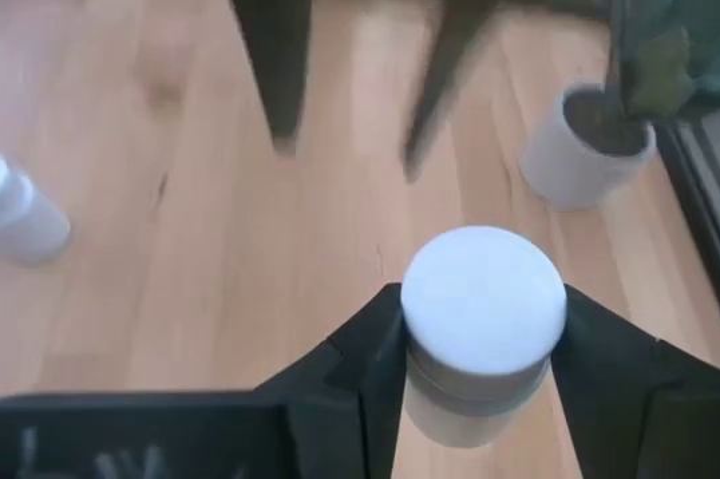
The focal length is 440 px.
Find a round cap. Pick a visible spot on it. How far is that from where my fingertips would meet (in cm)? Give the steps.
Where the fingertips would meet: pixel (465, 311), depth ≈ 10.9 cm
Round cap: pixel (482, 291), depth ≈ 9.3 cm
Ahead = object depth - fingertip depth = 9.3 - 10.9 = -1.6 cm
Right of the fingertips ≈ 0.2 cm
Down from the fingertips ≈ -0.7 cm
Total distance = √(ahead² + right² + down²) = √((-1.6)² + 0.2² + (-0.7)²) = 1.8 cm
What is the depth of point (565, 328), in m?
0.086
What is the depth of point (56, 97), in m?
0.328
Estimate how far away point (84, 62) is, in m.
0.347
